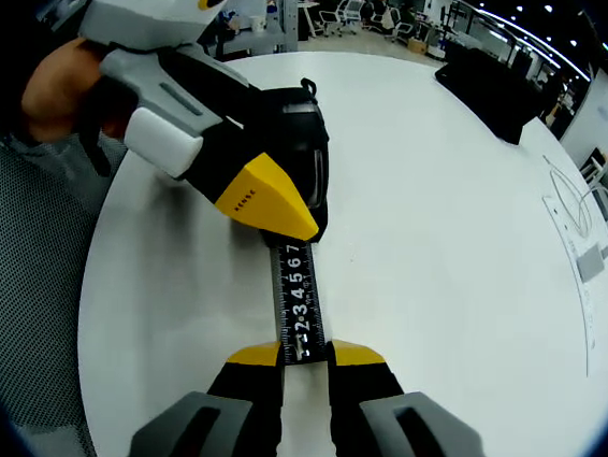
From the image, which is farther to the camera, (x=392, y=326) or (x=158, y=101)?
(x=392, y=326)

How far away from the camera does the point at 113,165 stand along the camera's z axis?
0.690 ft

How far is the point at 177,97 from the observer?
0.266ft

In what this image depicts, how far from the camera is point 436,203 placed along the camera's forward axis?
0.177m

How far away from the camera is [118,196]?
18.3 cm

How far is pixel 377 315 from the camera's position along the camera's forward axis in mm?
131

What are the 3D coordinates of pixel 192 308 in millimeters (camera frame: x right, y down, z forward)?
(-73, 52, 131)

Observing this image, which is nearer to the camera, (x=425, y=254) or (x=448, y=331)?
(x=448, y=331)

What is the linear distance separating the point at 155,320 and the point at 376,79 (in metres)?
0.435

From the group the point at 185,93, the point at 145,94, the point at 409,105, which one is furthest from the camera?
the point at 409,105

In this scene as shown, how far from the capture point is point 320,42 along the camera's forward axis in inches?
106.68

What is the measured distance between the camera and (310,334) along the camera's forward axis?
0.365ft

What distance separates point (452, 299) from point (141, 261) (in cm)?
23.8

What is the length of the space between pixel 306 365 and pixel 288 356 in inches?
0.79

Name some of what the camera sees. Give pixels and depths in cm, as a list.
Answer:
- blade (295, 289): 12.7 cm

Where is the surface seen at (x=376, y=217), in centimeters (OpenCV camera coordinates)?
(5.5, -0.8, 16.8)

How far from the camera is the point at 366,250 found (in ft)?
0.506

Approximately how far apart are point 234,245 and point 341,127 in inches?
6.57
